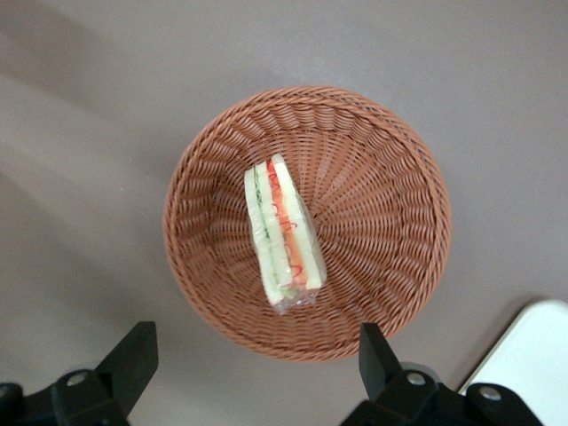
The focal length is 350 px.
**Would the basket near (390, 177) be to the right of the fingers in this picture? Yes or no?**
Yes.

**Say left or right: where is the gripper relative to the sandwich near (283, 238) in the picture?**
Left.

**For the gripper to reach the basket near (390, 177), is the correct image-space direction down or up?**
Up.

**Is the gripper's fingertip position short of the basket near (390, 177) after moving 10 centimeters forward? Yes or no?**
Yes.

